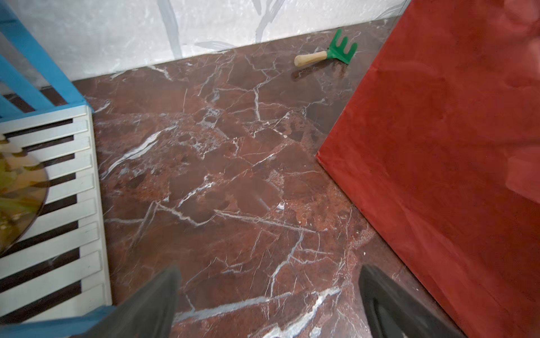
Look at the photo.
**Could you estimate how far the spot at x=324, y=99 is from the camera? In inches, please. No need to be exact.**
approximately 15 inches

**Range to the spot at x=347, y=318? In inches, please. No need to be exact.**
approximately 8 inches

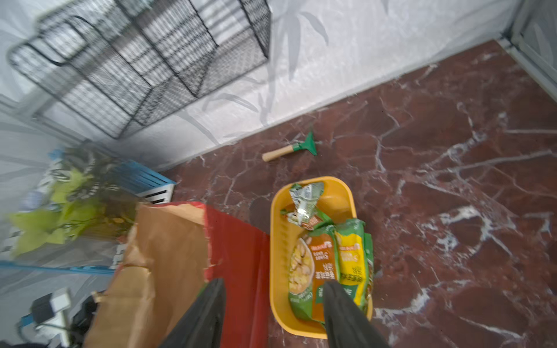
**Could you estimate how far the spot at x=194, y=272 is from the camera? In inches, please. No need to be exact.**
approximately 14 inches

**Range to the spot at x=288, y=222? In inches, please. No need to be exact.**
approximately 18 inches

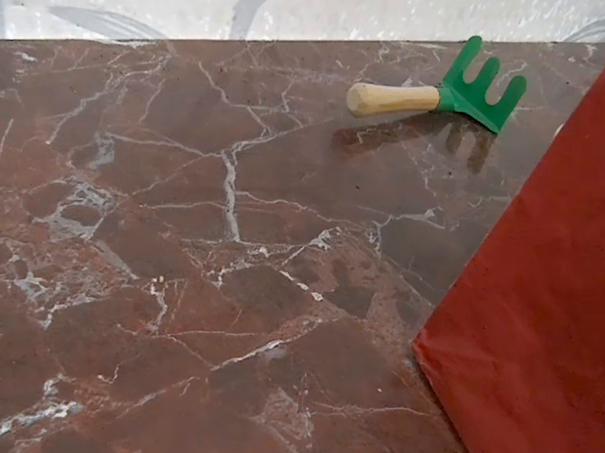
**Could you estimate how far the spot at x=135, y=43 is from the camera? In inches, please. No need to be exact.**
approximately 19 inches

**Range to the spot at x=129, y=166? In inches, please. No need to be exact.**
approximately 15 inches

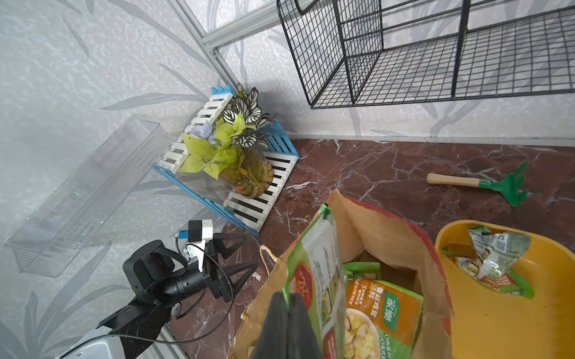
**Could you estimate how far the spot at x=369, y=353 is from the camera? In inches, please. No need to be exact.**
approximately 12 inches

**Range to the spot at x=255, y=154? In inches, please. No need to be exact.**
approximately 26 inches

